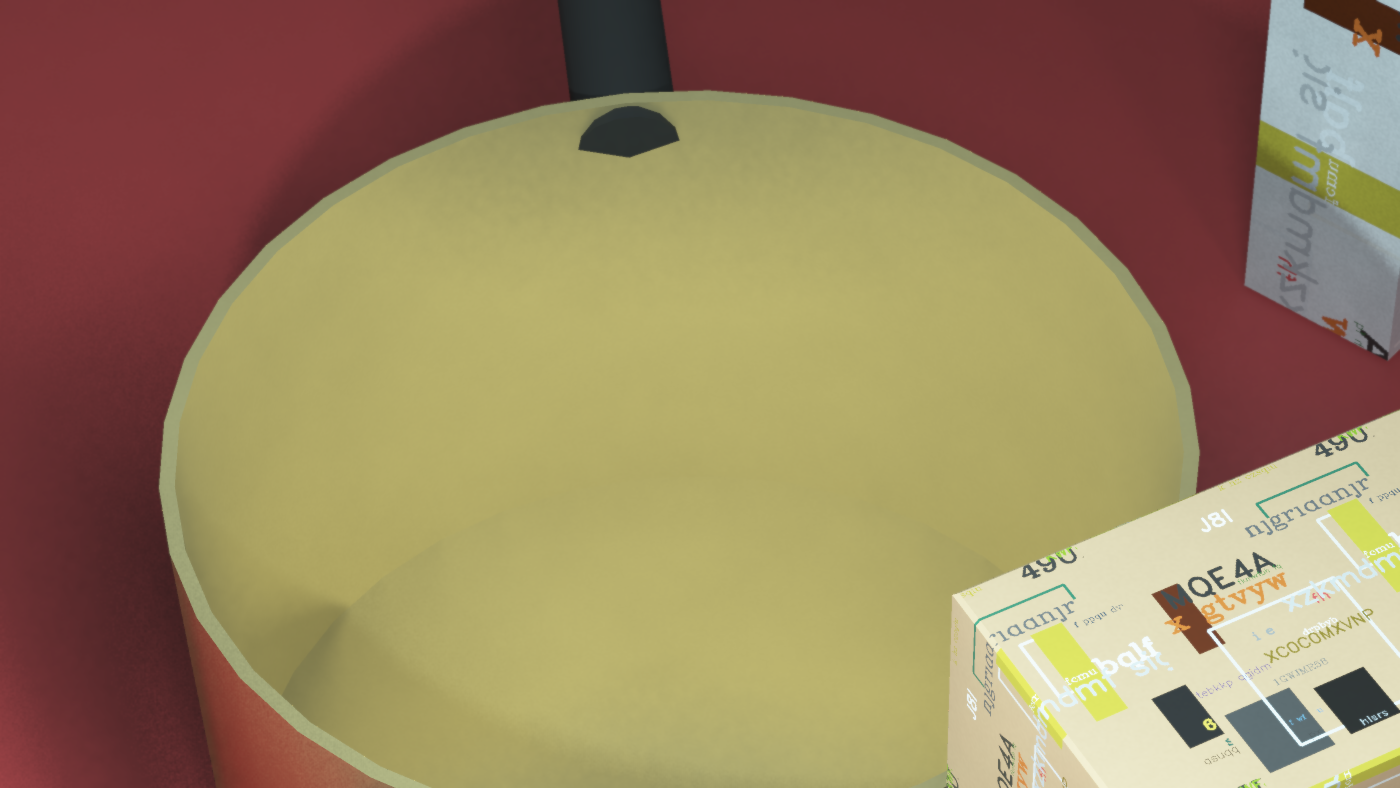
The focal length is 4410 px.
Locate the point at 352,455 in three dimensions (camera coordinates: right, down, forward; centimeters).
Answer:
(-7.4, 1.3, 94.4)

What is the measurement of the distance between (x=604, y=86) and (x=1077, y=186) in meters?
0.182

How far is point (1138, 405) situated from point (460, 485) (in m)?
0.168

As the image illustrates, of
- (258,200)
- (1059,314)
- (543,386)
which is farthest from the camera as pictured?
(258,200)

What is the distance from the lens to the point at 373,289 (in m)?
0.921

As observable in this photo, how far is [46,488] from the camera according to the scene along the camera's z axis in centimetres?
100.3

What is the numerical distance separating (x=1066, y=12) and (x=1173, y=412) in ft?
0.885

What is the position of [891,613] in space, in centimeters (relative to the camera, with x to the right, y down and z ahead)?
(4.2, 4.8, 96.5)

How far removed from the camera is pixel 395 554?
97.5cm

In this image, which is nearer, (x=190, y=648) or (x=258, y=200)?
(x=190, y=648)

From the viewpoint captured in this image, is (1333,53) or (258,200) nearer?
(1333,53)

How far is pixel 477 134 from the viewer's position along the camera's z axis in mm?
912

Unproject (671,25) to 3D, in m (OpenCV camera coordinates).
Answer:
(-0.007, -0.093, 1.110)

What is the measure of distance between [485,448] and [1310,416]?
0.626ft

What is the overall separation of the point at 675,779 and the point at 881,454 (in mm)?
92

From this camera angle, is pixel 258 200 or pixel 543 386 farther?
pixel 258 200

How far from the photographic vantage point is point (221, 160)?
3.537 ft

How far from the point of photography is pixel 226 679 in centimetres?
82.0

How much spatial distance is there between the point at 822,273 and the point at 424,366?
0.287 ft

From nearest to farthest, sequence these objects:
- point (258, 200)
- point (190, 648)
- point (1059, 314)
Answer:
point (190, 648)
point (1059, 314)
point (258, 200)

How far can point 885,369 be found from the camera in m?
0.958

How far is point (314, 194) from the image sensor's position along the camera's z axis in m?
1.069

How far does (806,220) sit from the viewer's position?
0.936 meters
